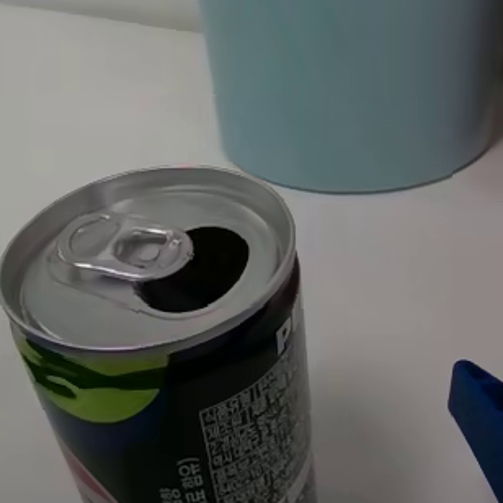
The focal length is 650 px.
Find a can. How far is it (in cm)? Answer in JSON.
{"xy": [167, 348], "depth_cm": 9.4}
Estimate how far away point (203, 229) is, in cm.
11.6
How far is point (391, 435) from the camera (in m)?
0.191
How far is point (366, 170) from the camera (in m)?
0.291
